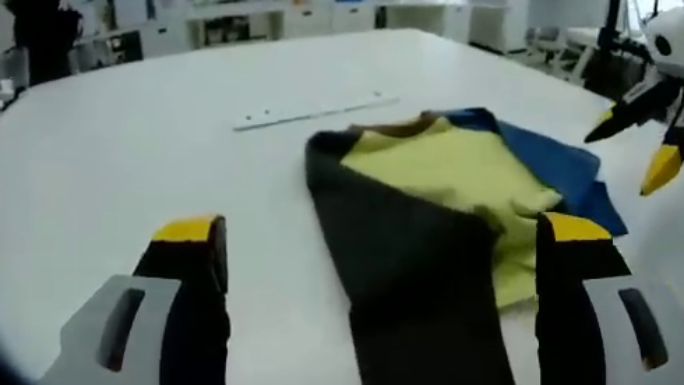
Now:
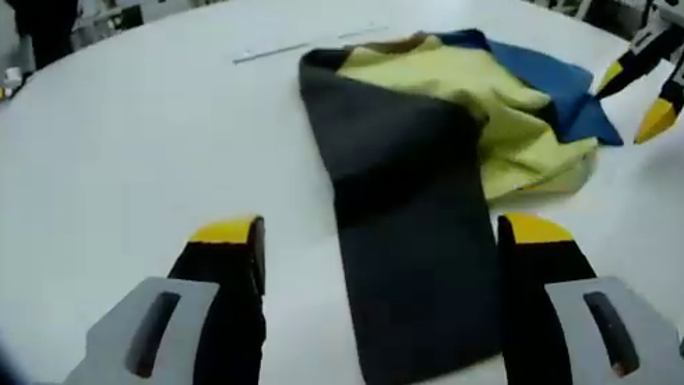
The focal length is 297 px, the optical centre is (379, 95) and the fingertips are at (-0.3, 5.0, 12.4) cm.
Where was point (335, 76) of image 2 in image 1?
[343, 166]
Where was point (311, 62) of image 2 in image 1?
[319, 147]
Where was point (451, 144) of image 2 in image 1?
[467, 253]
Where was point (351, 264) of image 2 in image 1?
[369, 377]
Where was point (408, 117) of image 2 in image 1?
[420, 225]
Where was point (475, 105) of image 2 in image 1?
[491, 219]
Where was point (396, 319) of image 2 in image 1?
out of view
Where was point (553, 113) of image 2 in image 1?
[564, 208]
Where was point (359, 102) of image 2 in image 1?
[370, 205]
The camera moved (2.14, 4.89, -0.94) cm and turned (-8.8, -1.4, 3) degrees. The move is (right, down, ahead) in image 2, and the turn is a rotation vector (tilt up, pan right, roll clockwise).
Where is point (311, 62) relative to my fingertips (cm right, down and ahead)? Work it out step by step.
Match in image 1: (319, 147)
Lens distortion: small
With the camera's turn undone = (319, 147) rotated by (8.8, 1.4, -3) degrees = (329, 104)
Shift in y = 104 − 62 = 42 px
Pixels from centre = 104 − 95 = 9 px
Depth = (focal length × move down − pixels from centre × move ahead) / shift = (297 × 4.89 − 9 × (-0.94)) / 42 = (1452.33 − (-8.46)) / 42 = 1460.79 / 42 = 34.8 cm
Right of the camera ≈ -8.1 cm
Down from the camera ≈ -4.1 cm
From the fingertips = (right, down, depth) − fingertips = (-8.1, -4.1, 34.8) − (-0.3, 5.0, 12.4) = (-7.8, -9.1, 22.4) cm
Between the fingers? no
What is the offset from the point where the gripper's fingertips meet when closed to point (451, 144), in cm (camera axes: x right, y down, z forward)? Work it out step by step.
Match in image 1: (467, 253)
Lens distortion: too large to triangulate
Depth by eye ≈ 20.7 cm
Right of the camera ≈ 5.2 cm
Down from the camera ≈ 3.5 cm
From the fingertips = (right, down, depth) − fingertips = (5.2, 3.5, 20.7) − (-0.3, 5.0, 12.4) = (5.5, -1.5, 8.3) cm
Between the fingers? no
